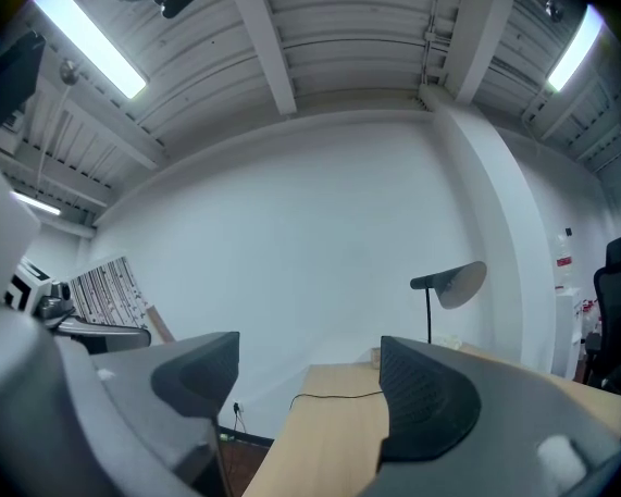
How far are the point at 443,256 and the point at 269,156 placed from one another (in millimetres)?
1486

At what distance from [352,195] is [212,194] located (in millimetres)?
1158

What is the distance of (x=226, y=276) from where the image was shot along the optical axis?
3.504 ft

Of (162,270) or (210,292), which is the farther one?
(162,270)

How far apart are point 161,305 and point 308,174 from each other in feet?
5.47

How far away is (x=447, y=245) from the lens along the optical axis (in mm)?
884

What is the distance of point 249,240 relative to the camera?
1104mm

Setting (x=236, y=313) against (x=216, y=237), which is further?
(x=216, y=237)

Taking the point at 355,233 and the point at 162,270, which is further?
the point at 162,270

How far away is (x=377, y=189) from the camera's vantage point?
1.05 metres

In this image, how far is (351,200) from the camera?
1055mm

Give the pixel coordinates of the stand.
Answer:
[106,290]

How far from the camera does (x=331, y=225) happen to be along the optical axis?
103.5 centimetres

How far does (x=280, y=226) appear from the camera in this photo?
1.09 metres

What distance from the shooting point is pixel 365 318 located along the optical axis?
866 mm

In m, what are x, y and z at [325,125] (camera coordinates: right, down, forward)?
(0.134, -1.077, 1.266)

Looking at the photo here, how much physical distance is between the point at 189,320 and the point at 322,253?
1133 mm

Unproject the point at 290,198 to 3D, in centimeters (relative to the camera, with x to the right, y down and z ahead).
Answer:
(-13.6, -35.2, 113.1)
